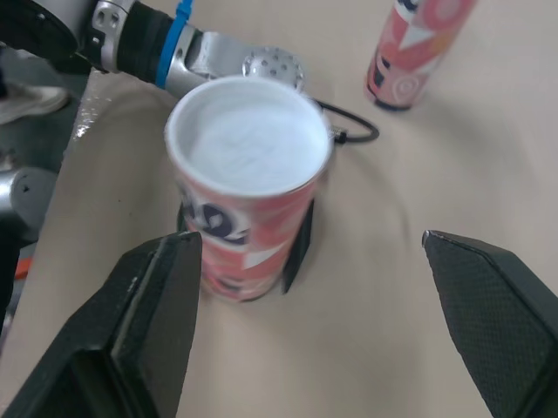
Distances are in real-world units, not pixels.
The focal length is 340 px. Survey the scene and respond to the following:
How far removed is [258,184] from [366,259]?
0.550ft

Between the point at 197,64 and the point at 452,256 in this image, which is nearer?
the point at 452,256

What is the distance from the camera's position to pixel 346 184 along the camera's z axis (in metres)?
0.306

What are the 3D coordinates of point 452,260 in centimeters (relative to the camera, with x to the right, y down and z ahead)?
(4.5, 1.3, 8.7)

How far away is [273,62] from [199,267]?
0.228m

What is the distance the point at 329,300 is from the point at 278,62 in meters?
0.193

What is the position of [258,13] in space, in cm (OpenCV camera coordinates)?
(-2.4, -23.7, 40.5)

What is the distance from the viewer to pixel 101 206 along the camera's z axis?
0.263 m

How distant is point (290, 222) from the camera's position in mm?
155

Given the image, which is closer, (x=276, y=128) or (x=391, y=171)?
(x=276, y=128)

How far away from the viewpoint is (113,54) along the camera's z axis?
26.1 cm

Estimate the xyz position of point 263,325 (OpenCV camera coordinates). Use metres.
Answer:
(-0.010, 0.080, 0.237)

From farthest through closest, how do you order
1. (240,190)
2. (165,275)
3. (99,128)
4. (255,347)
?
(99,128), (255,347), (240,190), (165,275)

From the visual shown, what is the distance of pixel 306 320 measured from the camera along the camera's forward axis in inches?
9.54

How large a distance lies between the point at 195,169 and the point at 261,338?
0.147 meters

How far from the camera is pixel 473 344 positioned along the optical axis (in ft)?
0.253

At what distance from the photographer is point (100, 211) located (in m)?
0.261

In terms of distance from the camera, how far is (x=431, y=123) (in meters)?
0.361

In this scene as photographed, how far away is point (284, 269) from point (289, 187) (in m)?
0.131

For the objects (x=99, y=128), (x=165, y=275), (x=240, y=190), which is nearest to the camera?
(x=165, y=275)

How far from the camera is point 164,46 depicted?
0.261 meters

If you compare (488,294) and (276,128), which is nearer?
(488,294)

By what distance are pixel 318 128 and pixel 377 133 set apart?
219 millimetres
